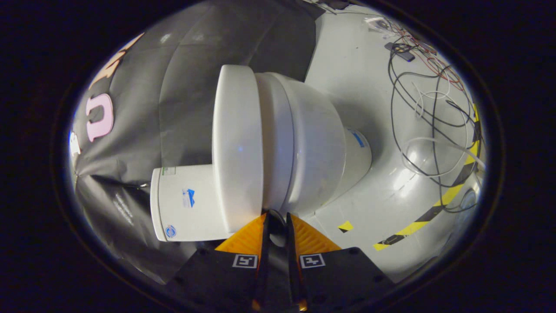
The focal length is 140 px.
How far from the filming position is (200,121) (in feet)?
1.857

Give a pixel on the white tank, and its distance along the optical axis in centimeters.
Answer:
(187,204), 39.5 centimeters

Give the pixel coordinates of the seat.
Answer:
[274, 139]

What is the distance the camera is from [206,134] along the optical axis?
62.6 centimetres

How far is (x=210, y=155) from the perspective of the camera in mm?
714

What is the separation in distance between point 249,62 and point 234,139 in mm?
617

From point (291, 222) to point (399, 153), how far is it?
0.436 meters

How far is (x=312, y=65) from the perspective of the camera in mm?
596

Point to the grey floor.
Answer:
[361,65]

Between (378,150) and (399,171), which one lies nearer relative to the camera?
(399,171)

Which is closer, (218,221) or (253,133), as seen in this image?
(253,133)

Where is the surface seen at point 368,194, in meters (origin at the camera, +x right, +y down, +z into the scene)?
(0.288, 0.121, 0.399)

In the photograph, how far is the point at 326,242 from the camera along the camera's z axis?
88 millimetres

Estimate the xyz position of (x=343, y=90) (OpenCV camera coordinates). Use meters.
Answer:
(0.261, -0.349, 0.489)

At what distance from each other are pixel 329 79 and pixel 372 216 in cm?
67.8

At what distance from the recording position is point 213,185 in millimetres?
473

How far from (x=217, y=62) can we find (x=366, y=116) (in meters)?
0.645

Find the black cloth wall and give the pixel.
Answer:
(139,143)

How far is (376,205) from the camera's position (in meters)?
0.370

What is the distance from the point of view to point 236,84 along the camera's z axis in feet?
0.364

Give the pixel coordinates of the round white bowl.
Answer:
[317,148]

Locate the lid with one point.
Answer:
(238, 143)

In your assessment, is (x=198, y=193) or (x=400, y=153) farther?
(x=198, y=193)
